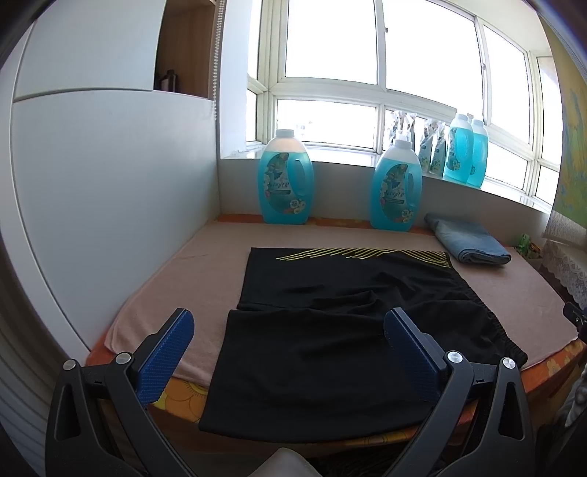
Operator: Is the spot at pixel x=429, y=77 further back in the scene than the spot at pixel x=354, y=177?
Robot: Yes.
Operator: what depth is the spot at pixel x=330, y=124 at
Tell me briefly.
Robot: About 130.9 centimeters from the camera.
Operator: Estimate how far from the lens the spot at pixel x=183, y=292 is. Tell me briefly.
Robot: Close to 37.7 centimeters.
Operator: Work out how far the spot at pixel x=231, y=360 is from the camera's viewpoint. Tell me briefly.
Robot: Depth: 25.4 centimeters.
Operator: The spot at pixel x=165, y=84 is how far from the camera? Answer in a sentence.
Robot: It's 50.9 centimeters away.
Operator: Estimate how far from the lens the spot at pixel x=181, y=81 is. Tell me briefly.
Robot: Depth: 54.5 centimeters.
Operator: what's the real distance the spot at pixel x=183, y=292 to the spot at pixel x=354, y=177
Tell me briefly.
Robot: Roughly 58.0 centimeters.
